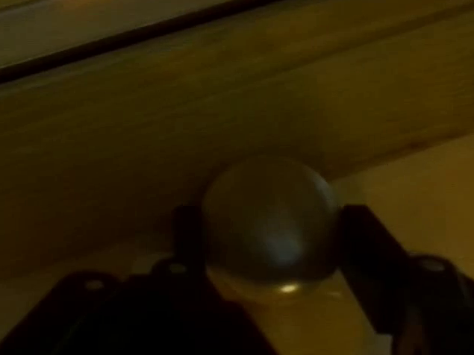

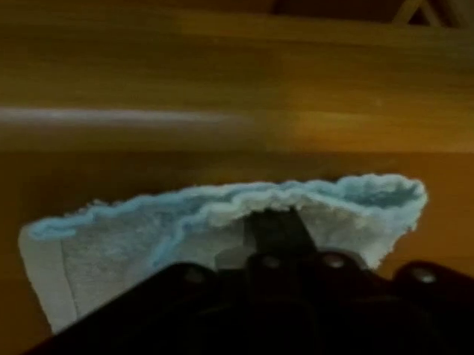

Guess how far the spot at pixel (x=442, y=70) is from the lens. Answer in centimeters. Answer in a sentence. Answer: The range from the camera to the spot at pixel (x=442, y=70) is 17.8 cm.
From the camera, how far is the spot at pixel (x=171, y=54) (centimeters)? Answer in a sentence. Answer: The camera depth at the spot at pixel (x=171, y=54) is 14.4 cm.
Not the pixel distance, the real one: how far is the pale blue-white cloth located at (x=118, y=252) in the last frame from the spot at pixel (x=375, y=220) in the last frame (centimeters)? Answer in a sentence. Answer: Measured in 3D, the distance from the pale blue-white cloth located at (x=118, y=252) in the last frame to the spot at pixel (x=375, y=220) in the last frame is 7.9 cm.
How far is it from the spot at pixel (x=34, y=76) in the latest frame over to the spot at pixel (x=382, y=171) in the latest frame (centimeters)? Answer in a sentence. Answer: The straight-line distance between the spot at pixel (x=34, y=76) in the latest frame and the spot at pixel (x=382, y=171) in the latest frame is 10.6 cm.
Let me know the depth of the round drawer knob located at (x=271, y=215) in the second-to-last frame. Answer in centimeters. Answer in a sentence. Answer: The photo places the round drawer knob located at (x=271, y=215) in the second-to-last frame at a depth of 16.6 cm.
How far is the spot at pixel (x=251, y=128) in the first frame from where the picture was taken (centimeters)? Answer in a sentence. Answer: The distance from the camera to the spot at pixel (x=251, y=128) in the first frame is 19.5 cm.
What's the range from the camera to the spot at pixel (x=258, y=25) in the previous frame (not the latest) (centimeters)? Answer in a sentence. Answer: The photo places the spot at pixel (x=258, y=25) in the previous frame (not the latest) at a depth of 20.6 cm.
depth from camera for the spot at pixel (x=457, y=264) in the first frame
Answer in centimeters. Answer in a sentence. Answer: The spot at pixel (x=457, y=264) in the first frame appears at a camera distance of 18.8 cm.
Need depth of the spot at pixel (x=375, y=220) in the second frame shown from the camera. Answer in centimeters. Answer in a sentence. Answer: The distance between the lens and the spot at pixel (x=375, y=220) in the second frame shown is 17.5 cm.
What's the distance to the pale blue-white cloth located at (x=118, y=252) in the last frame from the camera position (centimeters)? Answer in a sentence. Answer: The distance from the camera to the pale blue-white cloth located at (x=118, y=252) in the last frame is 16.1 cm.
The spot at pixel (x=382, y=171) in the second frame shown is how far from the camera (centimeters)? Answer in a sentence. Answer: The distance between the lens and the spot at pixel (x=382, y=171) in the second frame shown is 17.3 cm.
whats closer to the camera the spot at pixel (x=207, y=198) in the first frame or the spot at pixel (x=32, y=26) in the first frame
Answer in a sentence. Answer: Comparing the spot at pixel (x=207, y=198) in the first frame and the spot at pixel (x=32, y=26) in the first frame, the smaller distance from the camera belongs to the spot at pixel (x=207, y=198) in the first frame.
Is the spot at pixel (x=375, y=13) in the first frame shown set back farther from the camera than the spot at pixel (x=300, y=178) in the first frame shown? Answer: Yes
